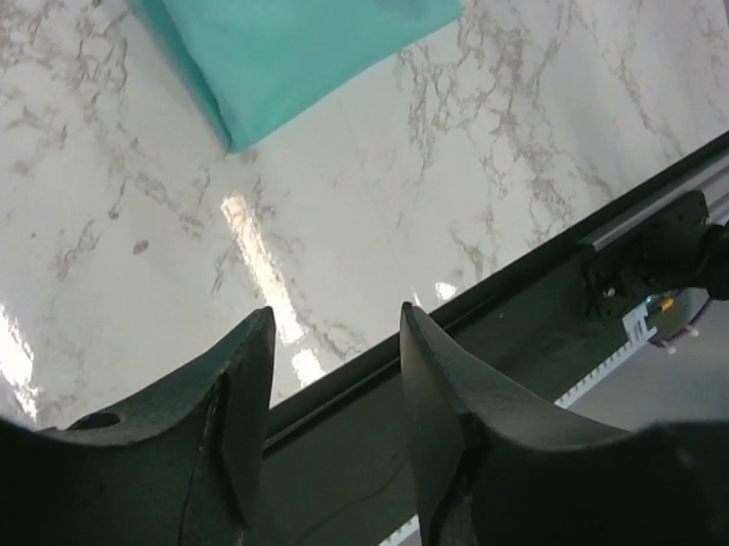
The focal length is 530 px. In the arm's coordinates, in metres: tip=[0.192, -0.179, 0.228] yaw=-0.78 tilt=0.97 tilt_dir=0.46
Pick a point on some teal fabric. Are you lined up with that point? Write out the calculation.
Teal fabric: pixel (268, 12)
Where the gripper would land, going straight down: (194, 284)
Error right in the image ≈ 0.038 m
Error up in the image ≈ 0.170 m
Image right, in the arm's axes = (cos(yaw), sin(yaw)) = (cos(-0.78), sin(-0.78)) = (0.711, -0.703)
Image up, in the arm's axes = (-sin(yaw), cos(yaw)) = (0.703, 0.711)
Move = error right × image right + error up × image up = 0.038 × (0.711, -0.703) + 0.170 × (0.703, 0.711) = (0.147, 0.094) m
Target = tip + move = (0.192, -0.179) + (0.147, 0.094) = (0.339, -0.085) m
Length of the move = √(0.147² + 0.094²) = 0.174 m
Lined up (within 0.02 m)? 0.174 ≥ 0.02, so no
